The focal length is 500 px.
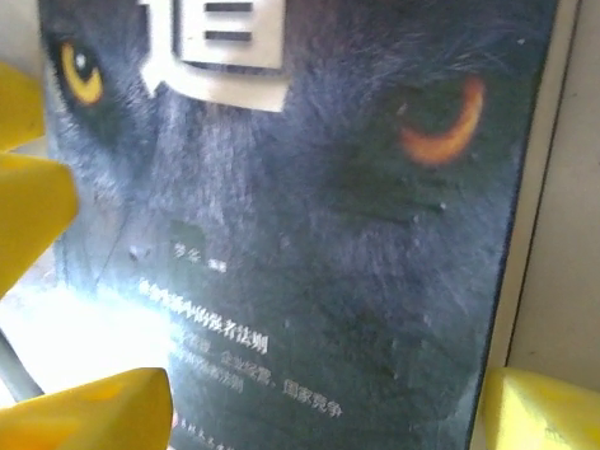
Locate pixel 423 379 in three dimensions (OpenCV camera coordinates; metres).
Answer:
(0.024, 0.030, 0.096)

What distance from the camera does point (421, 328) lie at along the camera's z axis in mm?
94

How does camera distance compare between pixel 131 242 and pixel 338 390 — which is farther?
pixel 131 242

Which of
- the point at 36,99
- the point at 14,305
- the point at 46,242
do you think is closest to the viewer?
the point at 46,242

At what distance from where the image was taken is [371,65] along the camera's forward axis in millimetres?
89

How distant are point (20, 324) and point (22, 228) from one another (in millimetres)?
131

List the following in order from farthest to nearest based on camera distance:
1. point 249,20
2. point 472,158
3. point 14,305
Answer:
point 14,305
point 249,20
point 472,158

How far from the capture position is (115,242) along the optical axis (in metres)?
0.148

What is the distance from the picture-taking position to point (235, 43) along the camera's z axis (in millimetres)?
106

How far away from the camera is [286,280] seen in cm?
11.1

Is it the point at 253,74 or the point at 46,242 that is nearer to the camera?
the point at 253,74

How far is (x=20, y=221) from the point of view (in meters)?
0.117

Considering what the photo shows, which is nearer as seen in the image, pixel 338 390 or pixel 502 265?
pixel 502 265

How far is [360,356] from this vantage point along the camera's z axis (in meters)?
0.104

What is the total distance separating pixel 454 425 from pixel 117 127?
0.110m

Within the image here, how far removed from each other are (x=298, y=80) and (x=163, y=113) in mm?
42

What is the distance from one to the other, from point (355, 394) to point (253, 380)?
2.9 cm

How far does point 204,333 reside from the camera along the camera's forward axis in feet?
0.432

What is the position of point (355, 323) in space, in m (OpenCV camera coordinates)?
(0.011, 0.020, 0.103)

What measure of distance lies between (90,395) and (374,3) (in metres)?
0.081

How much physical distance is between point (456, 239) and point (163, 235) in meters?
0.080

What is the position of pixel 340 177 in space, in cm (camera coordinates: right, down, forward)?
(0.8, -0.9, 9.8)

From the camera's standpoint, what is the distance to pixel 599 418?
0.070 meters
